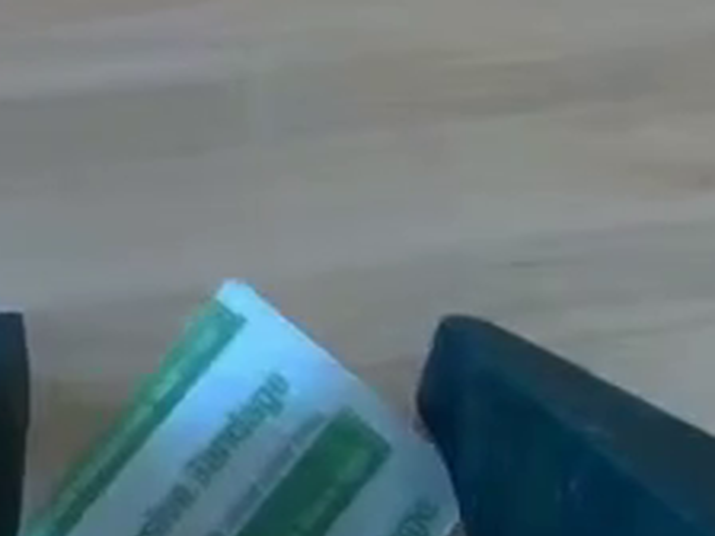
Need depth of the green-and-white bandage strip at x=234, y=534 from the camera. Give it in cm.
10.4 centimeters

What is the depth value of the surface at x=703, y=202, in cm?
11.9 centimeters

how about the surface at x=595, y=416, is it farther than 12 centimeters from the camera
nope

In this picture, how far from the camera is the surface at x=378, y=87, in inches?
4.5 inches

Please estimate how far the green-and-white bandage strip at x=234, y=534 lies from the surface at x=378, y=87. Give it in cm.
4.9 centimeters

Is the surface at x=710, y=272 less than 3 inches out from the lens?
nope

